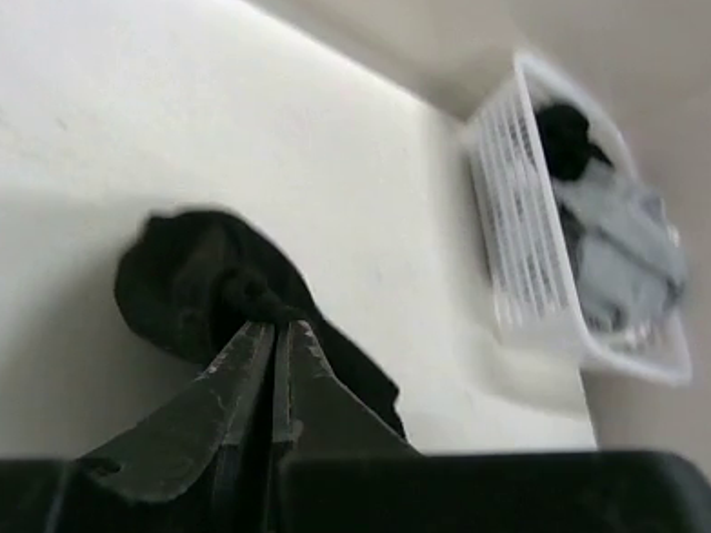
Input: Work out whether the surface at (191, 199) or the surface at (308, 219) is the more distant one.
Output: I'd go with the surface at (308, 219).
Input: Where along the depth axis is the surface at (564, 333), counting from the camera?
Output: I'd estimate 67.0 centimeters.
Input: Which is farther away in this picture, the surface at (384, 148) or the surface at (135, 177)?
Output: The surface at (384, 148) is more distant.
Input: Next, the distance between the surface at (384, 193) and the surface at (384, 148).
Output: Estimated: 5.6 centimeters.
